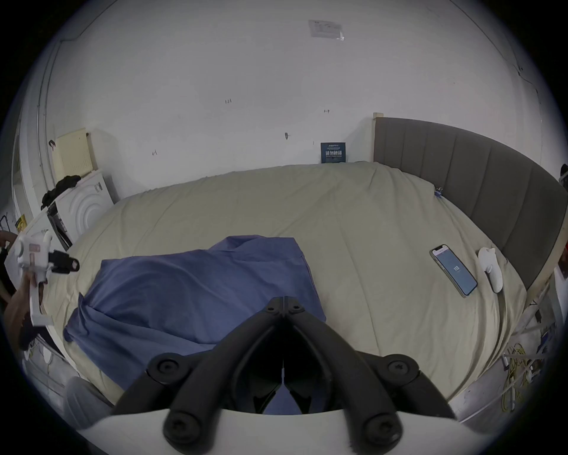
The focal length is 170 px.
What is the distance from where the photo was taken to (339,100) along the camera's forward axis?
0.84 metres

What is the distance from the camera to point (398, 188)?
538 mm

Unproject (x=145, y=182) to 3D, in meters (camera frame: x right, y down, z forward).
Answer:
(-1.148, -0.371, 1.041)

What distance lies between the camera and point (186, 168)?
1033 millimetres

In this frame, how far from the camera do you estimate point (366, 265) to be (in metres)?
0.30

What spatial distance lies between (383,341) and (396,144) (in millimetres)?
908

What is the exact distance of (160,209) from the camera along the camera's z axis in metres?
0.63

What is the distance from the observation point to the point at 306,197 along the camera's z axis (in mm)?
560

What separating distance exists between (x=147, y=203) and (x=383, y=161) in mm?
1399

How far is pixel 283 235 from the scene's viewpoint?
40.0cm

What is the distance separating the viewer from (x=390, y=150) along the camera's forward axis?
2.476 feet

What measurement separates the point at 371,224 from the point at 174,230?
584 mm

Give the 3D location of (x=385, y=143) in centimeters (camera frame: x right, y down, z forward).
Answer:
(59.0, -48.9, 78.6)

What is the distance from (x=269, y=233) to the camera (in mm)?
412

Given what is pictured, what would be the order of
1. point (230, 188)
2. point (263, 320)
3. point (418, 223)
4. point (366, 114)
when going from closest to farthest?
point (263, 320), point (418, 223), point (230, 188), point (366, 114)

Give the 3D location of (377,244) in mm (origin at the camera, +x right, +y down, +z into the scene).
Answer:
(212, 38, 343)

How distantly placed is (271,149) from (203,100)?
575 millimetres

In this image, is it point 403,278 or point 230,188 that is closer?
point 403,278

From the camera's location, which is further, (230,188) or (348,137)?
(348,137)

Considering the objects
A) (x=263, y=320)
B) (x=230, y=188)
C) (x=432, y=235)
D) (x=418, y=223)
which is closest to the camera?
(x=263, y=320)

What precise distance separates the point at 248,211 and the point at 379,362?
0.50m

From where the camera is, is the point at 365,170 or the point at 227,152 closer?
the point at 365,170

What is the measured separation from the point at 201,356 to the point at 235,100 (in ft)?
3.85
